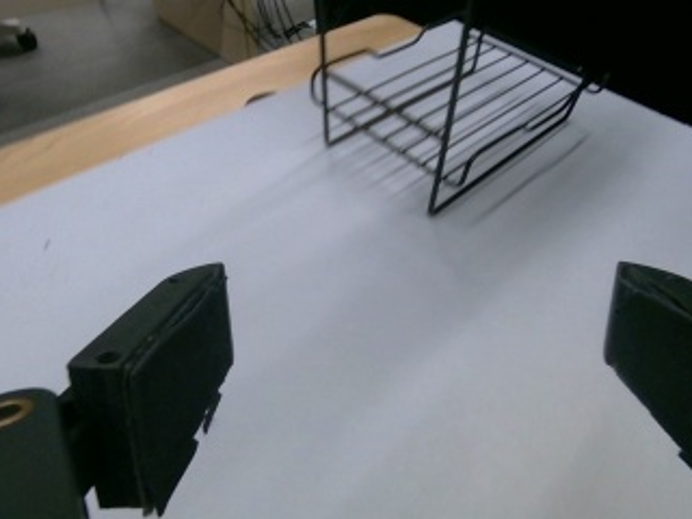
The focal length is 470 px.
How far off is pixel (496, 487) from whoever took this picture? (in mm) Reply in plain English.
Depth: 207 mm.
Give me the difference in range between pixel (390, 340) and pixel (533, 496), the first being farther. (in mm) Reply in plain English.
Roughly 51 mm farther from the camera.
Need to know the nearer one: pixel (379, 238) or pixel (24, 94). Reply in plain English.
Pixel (379, 238) is closer to the camera.
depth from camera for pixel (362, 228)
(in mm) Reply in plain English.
It's about 313 mm away.
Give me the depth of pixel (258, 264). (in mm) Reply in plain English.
289 mm or so.
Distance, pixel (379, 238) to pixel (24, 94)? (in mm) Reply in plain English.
About 1627 mm, straight-line.
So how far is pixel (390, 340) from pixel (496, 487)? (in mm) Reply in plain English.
approx 88 mm
